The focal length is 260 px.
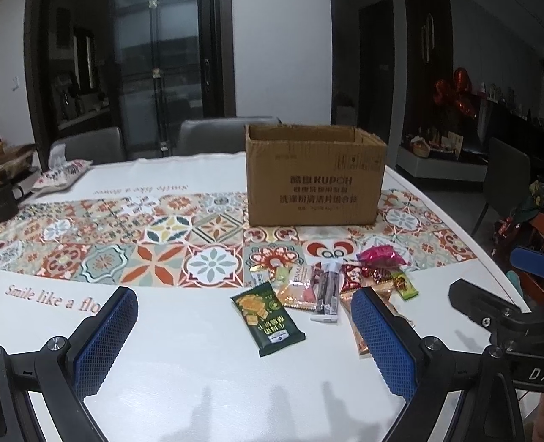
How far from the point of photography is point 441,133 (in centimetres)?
231.5

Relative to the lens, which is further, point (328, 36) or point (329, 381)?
point (328, 36)

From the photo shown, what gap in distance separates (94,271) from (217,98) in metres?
1.43

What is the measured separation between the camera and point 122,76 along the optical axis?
1314 mm

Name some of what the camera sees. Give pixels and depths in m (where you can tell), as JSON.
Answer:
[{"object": "dark green cracker packet", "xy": [268, 318], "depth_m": 0.273}, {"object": "hotpot cooker", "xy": [2, 168]}, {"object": "dark mug", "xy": [5, 203]}, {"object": "open brown cardboard box", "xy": [315, 175], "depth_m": 0.404}, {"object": "pink wrapper", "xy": [381, 255], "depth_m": 0.338}]

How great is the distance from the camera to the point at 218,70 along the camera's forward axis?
137.0cm

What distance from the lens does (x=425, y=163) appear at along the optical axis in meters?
2.15

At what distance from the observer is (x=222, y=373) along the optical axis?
22.6 centimetres

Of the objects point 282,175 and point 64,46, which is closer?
point 282,175

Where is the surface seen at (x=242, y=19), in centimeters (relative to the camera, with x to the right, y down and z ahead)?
(-13.4, -116.0, 116.3)

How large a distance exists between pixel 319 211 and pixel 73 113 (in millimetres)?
3378

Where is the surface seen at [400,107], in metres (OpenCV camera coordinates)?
(1.412, -1.198, 2.361)

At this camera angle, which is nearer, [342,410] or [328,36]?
[342,410]

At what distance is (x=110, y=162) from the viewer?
85.5cm

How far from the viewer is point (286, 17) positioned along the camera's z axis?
3.864ft

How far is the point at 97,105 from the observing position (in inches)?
106.07

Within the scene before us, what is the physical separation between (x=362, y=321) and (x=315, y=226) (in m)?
0.36

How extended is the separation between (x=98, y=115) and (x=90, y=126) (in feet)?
0.76
